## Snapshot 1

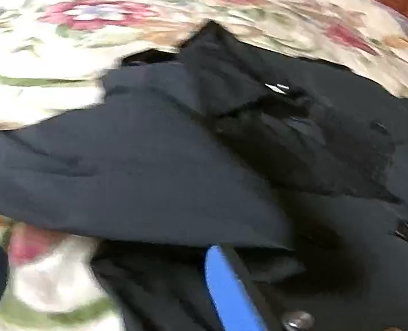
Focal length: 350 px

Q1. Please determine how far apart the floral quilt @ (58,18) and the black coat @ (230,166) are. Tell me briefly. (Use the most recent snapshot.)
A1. Straight line: 0.47 m.

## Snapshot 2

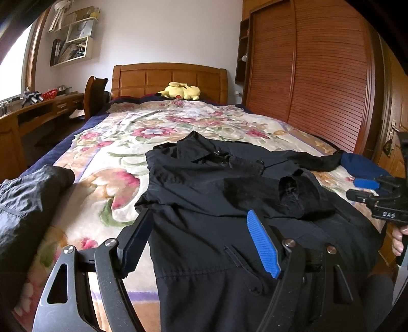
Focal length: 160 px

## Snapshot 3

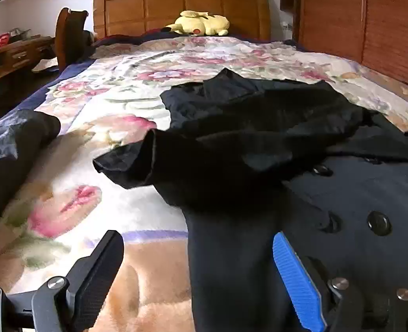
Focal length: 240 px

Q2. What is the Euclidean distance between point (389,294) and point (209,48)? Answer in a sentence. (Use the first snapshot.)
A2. The distance is about 0.33 m.

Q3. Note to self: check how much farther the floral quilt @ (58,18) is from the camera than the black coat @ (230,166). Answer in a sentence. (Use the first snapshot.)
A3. It's 0.32 m deeper.

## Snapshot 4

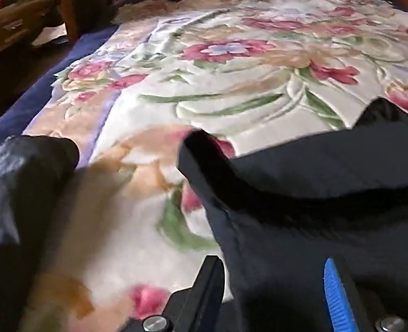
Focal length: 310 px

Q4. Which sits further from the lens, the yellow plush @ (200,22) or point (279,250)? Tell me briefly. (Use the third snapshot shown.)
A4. Farther: the yellow plush @ (200,22)

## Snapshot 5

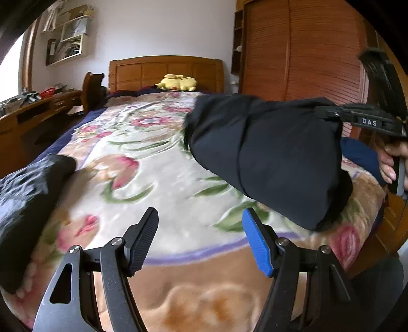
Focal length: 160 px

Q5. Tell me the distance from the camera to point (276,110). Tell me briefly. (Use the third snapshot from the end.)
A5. About 0.34 m from the camera.

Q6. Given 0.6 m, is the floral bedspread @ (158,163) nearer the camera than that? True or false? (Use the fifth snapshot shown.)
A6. true

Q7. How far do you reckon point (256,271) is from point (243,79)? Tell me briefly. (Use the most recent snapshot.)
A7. Best guess: 1.89 m.

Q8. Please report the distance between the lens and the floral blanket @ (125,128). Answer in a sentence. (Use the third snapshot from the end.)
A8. The floral blanket @ (125,128) sits about 0.38 m away.

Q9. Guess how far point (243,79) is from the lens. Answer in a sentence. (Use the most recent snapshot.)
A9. I'd say 1.55 m.

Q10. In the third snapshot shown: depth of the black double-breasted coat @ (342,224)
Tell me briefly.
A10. Depth: 0.16 m.

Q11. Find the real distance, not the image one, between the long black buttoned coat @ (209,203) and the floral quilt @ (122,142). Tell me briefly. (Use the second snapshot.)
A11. Roughly 0.43 m in a straight line.

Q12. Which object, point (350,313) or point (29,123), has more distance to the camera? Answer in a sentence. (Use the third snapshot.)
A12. Point (29,123) is further away.

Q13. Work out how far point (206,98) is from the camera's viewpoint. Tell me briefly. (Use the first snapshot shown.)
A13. Close to 0.35 m.

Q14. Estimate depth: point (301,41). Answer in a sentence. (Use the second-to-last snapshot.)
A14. It's 0.68 m away.

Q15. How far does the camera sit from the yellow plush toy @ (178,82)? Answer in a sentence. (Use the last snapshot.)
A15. The camera is 1.47 m from the yellow plush toy @ (178,82).

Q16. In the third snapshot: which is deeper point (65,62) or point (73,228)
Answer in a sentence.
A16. I think point (65,62).

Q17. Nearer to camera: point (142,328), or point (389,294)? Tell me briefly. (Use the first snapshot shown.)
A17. Closer: point (142,328)

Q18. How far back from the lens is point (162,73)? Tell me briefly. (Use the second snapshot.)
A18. 1.54 m from the camera.

